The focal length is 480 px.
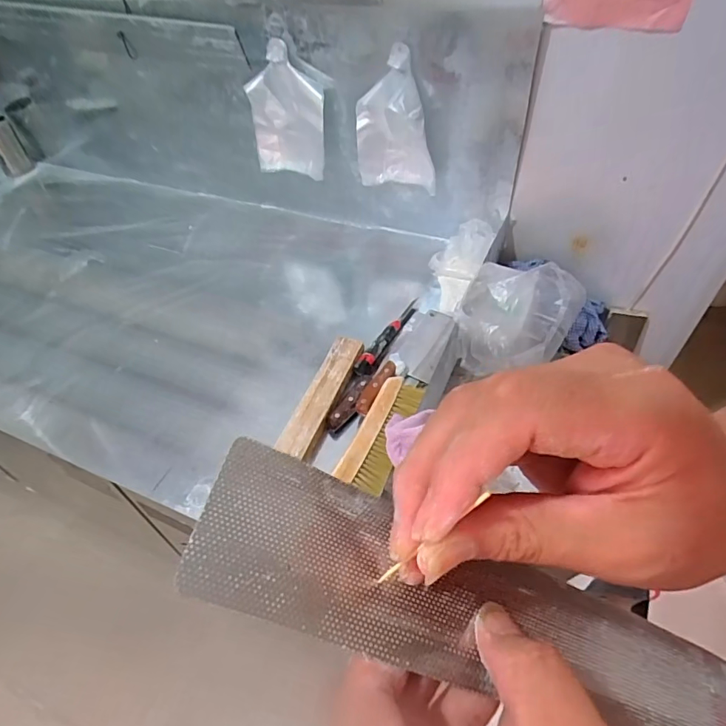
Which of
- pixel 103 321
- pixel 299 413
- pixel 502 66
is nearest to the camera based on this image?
pixel 299 413

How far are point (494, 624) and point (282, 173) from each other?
1174 mm

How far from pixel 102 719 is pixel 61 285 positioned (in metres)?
1.109

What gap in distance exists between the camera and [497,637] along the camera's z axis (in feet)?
0.558

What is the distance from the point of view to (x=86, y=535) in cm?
143.1

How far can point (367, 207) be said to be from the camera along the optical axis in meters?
1.199

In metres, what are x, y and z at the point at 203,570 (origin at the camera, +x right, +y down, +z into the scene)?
(-0.050, 0.066, 0.151)

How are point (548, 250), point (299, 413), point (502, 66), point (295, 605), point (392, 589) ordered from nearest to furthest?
point (295, 605) → point (392, 589) → point (299, 413) → point (502, 66) → point (548, 250)

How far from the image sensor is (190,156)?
1.323 m

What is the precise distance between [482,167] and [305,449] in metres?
0.720

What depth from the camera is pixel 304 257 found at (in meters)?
1.194

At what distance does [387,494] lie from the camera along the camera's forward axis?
0.707 metres

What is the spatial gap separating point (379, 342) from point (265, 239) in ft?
1.733

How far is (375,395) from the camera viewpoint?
31.36 inches

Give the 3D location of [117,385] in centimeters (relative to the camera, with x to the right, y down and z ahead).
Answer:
(-46.1, 4.2, 89.7)

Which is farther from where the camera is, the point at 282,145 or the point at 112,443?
the point at 282,145

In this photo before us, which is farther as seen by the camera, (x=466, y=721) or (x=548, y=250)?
(x=548, y=250)

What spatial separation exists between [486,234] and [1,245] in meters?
1.256

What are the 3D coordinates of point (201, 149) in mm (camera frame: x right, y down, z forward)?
(-438, -578, 1291)

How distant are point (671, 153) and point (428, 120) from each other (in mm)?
493

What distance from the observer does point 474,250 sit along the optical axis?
1071mm

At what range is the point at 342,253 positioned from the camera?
1.164 m

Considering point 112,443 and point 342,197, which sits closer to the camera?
point 112,443
